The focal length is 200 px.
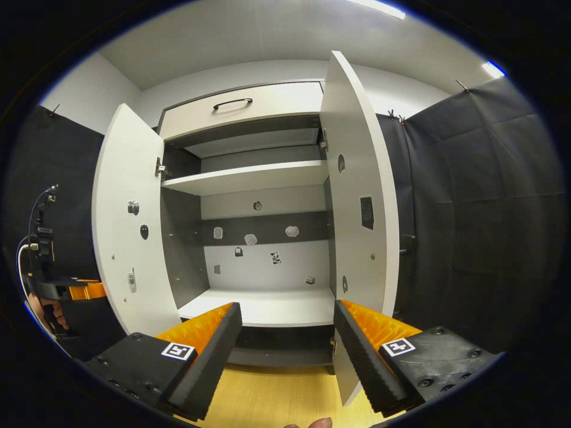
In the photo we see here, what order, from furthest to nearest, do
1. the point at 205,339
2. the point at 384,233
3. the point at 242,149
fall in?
the point at 242,149 > the point at 384,233 > the point at 205,339

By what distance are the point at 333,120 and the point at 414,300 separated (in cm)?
115.4

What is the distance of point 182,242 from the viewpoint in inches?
23.01

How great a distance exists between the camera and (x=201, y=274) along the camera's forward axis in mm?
681

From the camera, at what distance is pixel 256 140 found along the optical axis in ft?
2.028

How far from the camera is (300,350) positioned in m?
0.508

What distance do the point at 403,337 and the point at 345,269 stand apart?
0.275 meters

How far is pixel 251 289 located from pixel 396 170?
103.7 cm

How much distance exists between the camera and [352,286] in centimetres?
28.7

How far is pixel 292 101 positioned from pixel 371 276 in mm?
503

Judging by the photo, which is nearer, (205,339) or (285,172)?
(205,339)

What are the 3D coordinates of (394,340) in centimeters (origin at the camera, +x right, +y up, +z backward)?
(6.0, -7.8, -7.0)

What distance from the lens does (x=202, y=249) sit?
0.720 m

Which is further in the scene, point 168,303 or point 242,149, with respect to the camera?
point 242,149

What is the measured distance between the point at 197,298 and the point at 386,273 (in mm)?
665

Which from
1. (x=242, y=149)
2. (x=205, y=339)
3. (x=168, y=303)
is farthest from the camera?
(x=242, y=149)

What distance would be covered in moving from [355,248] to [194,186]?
20.02 inches

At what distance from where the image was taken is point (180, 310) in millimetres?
468

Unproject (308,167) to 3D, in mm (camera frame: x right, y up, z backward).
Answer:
(59, 134, -472)

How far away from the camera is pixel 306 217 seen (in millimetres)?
740

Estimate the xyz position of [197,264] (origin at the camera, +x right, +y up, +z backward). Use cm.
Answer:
(-34.1, -22.0, -66.3)

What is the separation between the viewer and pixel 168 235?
0.505 meters

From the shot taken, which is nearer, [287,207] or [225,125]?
[225,125]
